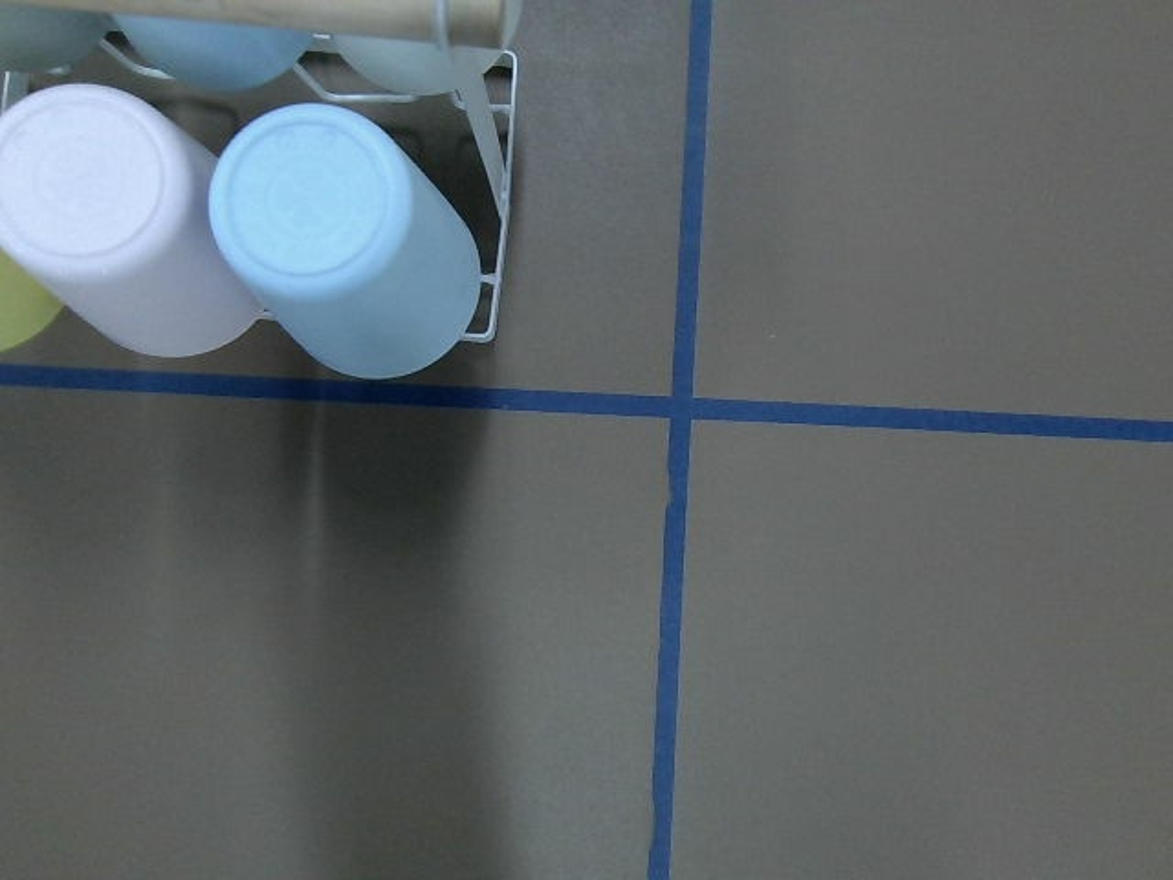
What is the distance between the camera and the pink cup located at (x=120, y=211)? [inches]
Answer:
The depth is 9.2 inches.
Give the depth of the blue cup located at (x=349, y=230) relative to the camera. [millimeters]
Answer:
Somewhere near 231 millimeters.
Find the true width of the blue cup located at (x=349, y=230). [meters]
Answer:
0.060 meters, roughly.
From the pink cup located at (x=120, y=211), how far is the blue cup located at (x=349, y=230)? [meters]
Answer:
I get 0.064 meters.
